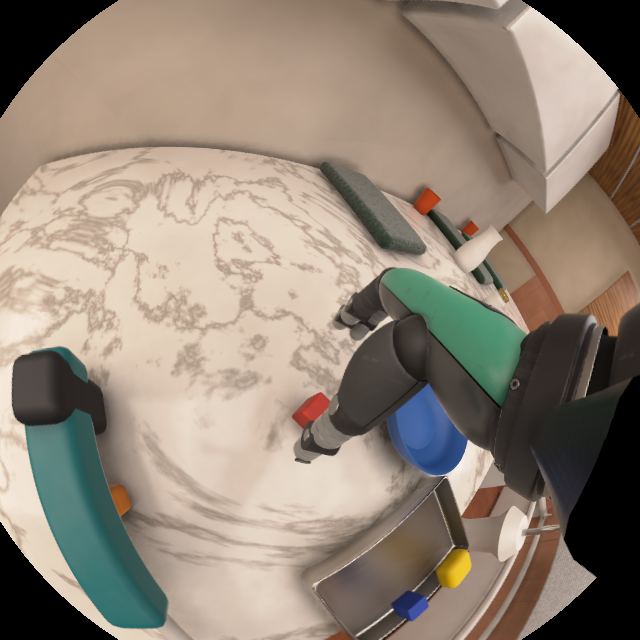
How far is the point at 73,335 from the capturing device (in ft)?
0.482

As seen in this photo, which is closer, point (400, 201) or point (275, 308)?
point (275, 308)

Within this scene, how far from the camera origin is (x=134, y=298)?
0.209m

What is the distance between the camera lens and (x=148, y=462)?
0.140m

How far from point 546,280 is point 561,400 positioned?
270.7 cm

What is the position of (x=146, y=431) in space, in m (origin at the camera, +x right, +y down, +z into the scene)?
(-0.166, 0.107, 0.155)

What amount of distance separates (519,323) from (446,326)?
1.703 m

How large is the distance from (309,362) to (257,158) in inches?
23.69

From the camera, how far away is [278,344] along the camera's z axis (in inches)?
10.86

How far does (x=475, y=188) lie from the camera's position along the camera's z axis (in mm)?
1064

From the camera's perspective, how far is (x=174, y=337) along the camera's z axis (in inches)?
8.51

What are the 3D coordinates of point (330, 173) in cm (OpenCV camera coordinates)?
(3.3, -46.1, 61.5)

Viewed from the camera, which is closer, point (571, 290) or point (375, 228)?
point (375, 228)

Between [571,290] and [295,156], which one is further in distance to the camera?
[571,290]

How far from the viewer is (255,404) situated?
0.225 metres

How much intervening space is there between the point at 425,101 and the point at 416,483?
3.620ft

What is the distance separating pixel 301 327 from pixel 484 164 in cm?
146.8

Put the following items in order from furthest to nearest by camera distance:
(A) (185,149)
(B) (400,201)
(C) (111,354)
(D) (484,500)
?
1. (D) (484,500)
2. (B) (400,201)
3. (A) (185,149)
4. (C) (111,354)

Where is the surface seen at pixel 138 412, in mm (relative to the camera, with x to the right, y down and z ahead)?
(-177, 90, 159)

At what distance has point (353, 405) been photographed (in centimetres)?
10.8

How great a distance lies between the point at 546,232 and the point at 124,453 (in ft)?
9.760

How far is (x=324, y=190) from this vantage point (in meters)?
0.583

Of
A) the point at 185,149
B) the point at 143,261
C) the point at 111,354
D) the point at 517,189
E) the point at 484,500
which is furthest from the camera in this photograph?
the point at 484,500
